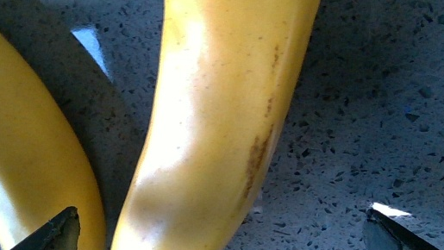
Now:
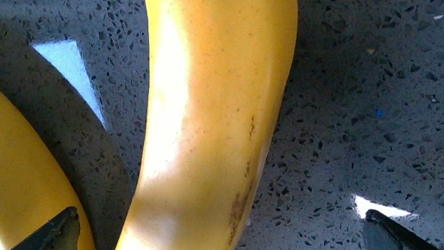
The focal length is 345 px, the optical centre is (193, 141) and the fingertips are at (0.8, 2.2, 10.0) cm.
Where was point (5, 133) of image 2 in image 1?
[15, 88]
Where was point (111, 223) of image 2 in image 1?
[121, 187]
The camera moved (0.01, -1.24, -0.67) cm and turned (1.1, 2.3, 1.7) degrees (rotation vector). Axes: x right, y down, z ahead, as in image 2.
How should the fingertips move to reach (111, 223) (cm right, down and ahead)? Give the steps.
Match in image 1: (121, 187)
Lens distortion: small
Corrected for the turn = (121, 187) rotated by (-1.1, -2.3, -1.7) degrees = (108, 197)
Disparity in y = 197 − 223 = -26 px
Pixels from centre = 197 − 141 = 56 px
Depth = (focal length × move down − pixels from centre × move ahead) / disparity = (345 × (-1.24) − 56 × (-0.67)) / (-26) = (-427.8 − (-37.52)) / (-26) = -390.28 / (-26) = 15.0 cm
Right of the camera = (x − centre x) × depth / focal length = (111 − 193) × 15.0 / 345 = -3.6 cm
Down from the camera = (y − centre y) × depth / focal length = (223 − 141) × 15.0 / 345 = 3.6 cm
Offset = (right, down, depth) − fingertips = (-3.6, 3.6, 15.0) − (0.8, 2.2, 10.0) = (-4.4, 1.4, 5.0) cm
If I closed now, would that point be between the fingertips? no
